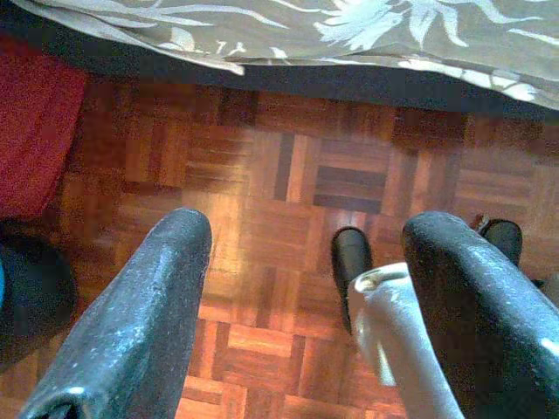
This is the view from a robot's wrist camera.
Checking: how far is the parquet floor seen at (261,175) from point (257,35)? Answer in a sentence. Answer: As the crow flies, the parquet floor seen at (261,175) to point (257,35) is 14.6 in.
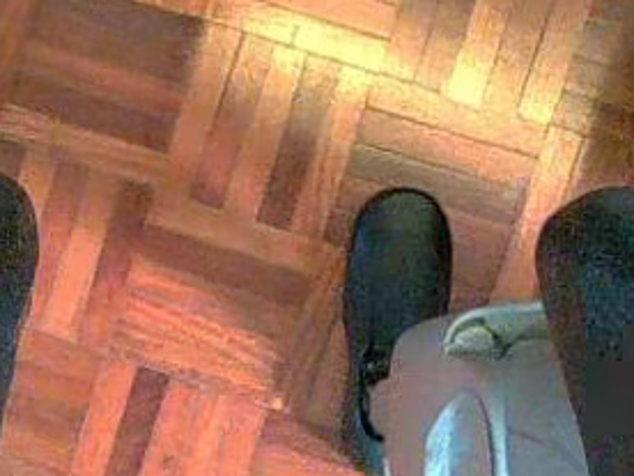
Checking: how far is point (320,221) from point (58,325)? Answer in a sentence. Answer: As the crow flies, point (320,221) to point (58,325) is 8.0 in.
